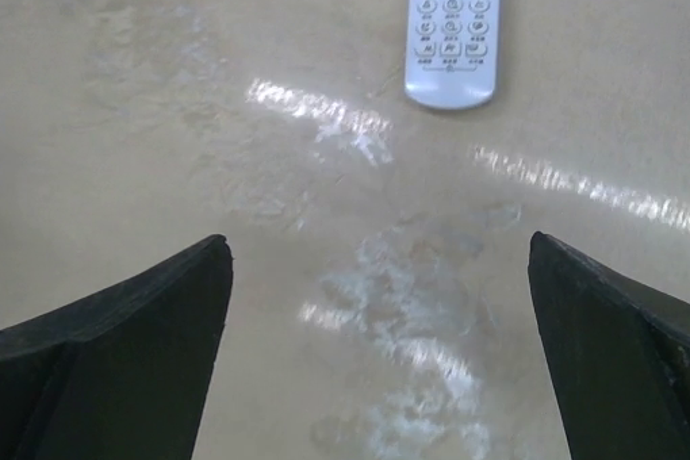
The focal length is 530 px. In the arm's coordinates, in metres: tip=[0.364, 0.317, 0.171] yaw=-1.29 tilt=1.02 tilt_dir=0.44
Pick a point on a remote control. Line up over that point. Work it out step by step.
Remote control: pixel (452, 26)
Going straight down, the gripper lands at: (444, 247)
Error right in the image ≈ 0.008 m
Error up in the image ≈ 0.108 m
Image right, in the arm's axes = (cos(yaw), sin(yaw)) = (cos(-1.29), sin(-1.29)) = (0.277, -0.961)
Image up, in the arm's axes = (-sin(yaw), cos(yaw)) = (0.961, 0.277)
Move = error right × image right + error up × image up = 0.008 × (0.277, -0.961) + 0.108 × (0.961, 0.277) = (0.106, 0.022) m
Target = tip + move = (0.364, 0.317) + (0.106, 0.022) = (0.470, 0.339) m
Length of the move = √(0.106² + 0.022²) = 0.108 m
Lined up before the move (within 0.02 m)? 0.108 ≥ 0.02, so no
